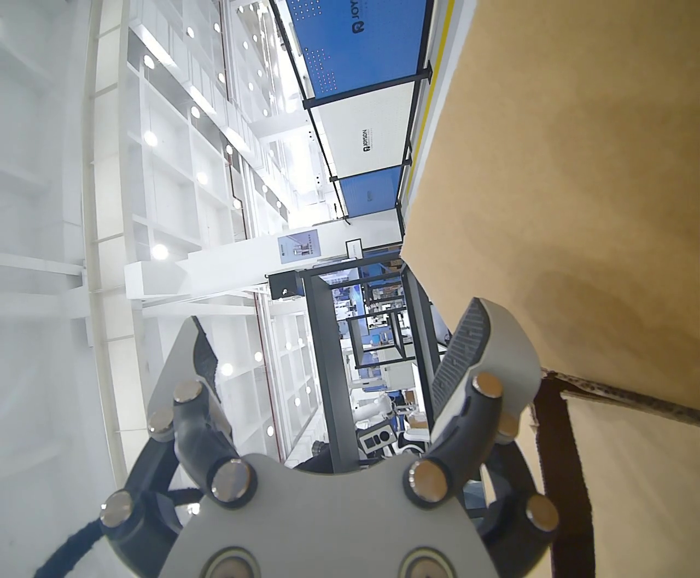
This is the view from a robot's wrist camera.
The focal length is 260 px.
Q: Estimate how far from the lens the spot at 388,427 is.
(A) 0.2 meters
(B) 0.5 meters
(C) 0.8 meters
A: B
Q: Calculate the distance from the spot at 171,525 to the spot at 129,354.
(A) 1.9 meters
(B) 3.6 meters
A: B
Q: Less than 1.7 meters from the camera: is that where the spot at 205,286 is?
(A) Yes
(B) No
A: B
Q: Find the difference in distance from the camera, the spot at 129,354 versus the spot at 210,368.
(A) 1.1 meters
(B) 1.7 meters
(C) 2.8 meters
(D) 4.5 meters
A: C
